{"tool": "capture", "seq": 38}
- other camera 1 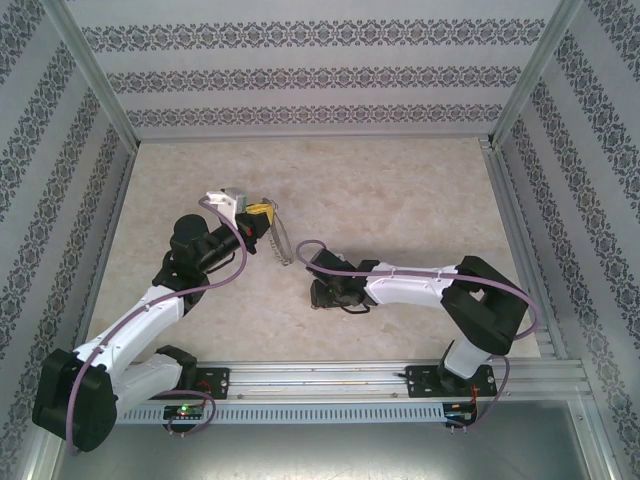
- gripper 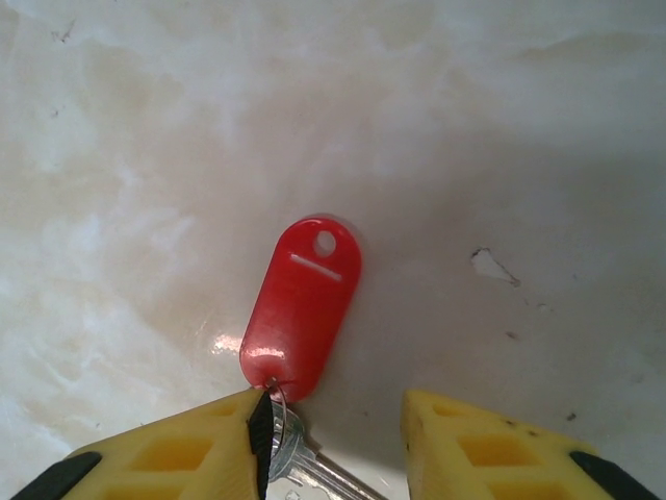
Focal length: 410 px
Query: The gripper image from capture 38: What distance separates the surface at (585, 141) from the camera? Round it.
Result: It's about 0.08m away.
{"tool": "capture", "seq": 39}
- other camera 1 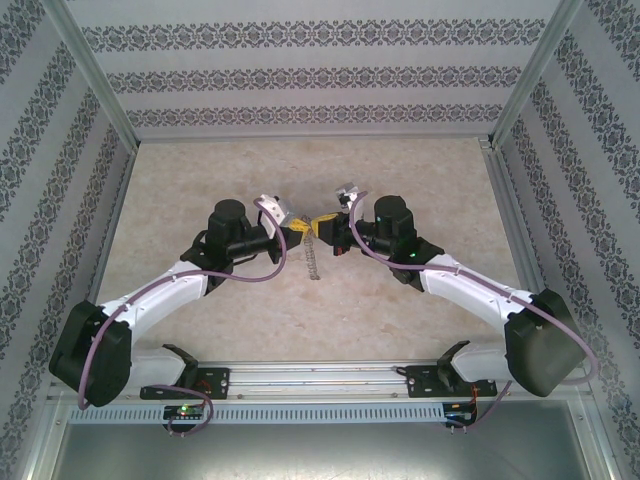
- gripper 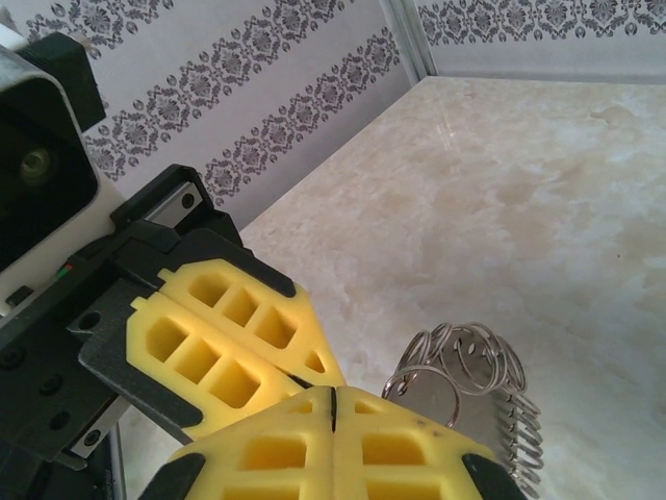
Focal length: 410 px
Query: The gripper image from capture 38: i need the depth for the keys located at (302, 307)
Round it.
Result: Estimated at 0.10m.
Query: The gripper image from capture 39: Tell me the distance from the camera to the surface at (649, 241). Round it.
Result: I'd say 0.33m.
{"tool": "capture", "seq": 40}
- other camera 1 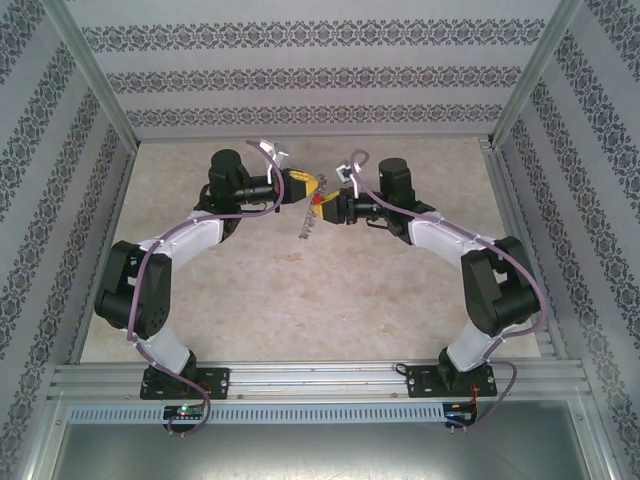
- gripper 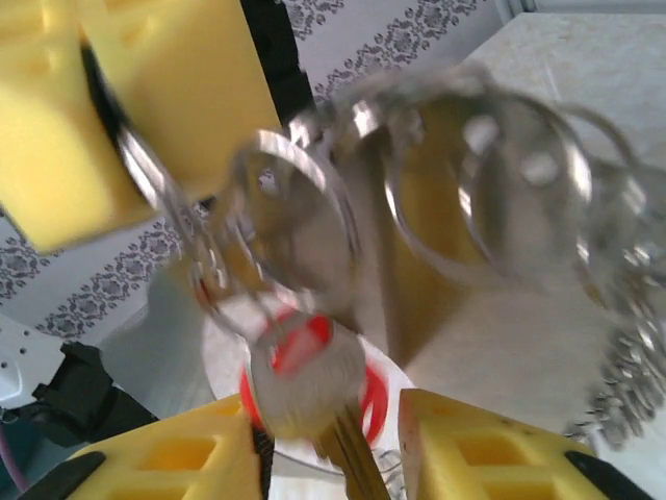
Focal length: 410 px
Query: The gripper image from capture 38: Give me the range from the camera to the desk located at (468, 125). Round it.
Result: Somewhere near 0.09m.
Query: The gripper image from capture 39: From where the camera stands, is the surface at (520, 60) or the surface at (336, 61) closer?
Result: The nearer one is the surface at (520, 60).
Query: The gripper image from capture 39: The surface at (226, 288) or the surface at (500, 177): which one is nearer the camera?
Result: It's the surface at (226, 288).
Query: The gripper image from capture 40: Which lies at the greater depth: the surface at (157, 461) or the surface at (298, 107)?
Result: I'd go with the surface at (298, 107).
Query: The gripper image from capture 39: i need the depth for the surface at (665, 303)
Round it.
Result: About 0.29m.
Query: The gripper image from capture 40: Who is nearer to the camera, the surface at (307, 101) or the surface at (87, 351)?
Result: The surface at (307, 101), it seems.
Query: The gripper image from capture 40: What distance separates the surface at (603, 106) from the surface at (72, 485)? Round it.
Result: About 0.49m, straight-line.
